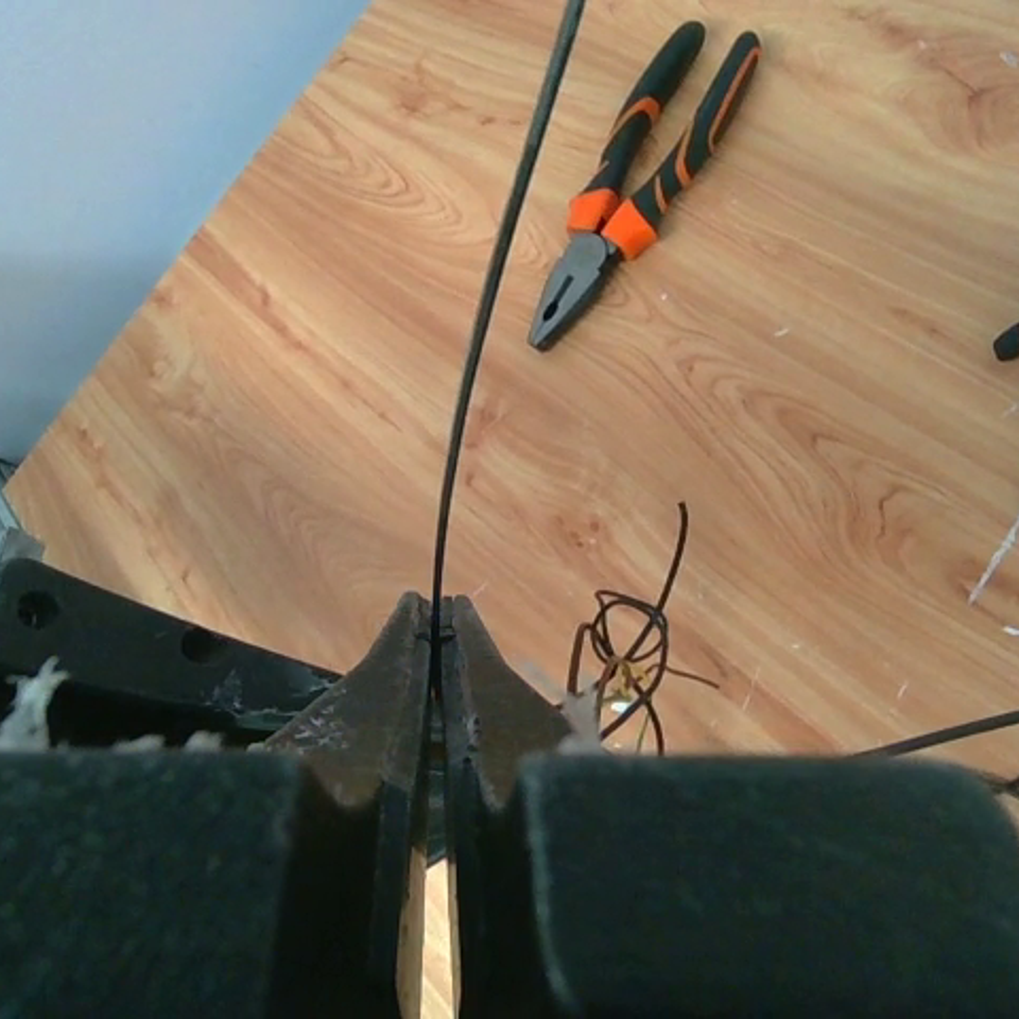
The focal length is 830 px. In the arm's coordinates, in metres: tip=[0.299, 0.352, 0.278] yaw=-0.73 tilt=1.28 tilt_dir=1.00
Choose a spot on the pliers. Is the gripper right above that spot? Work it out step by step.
Pliers: pixel (610, 228)
Going straight down, the gripper lands at: (705, 739)
Offset right in the picture ≈ -0.013 m
Offset up in the picture ≈ 0.259 m
Picture right, in the arm's axes = (cos(yaw), sin(yaw)) = (cos(-0.73), sin(-0.73)) = (0.745, -0.667)
Picture up, in the arm's axes = (-sin(yaw), cos(yaw)) = (0.667, 0.745)
Move = offset right × picture right + offset up × picture up = -0.013 × (0.745, -0.667) + 0.259 × (0.667, 0.745) = (0.163, 0.202) m
Target = tip + move = (0.299, 0.352) + (0.163, 0.202) = (0.462, 0.554) m
Length of the move = √(0.163² + 0.202²) = 0.260 m
Lined up (within 0.02 m)? 0.260 ≥ 0.02, so no
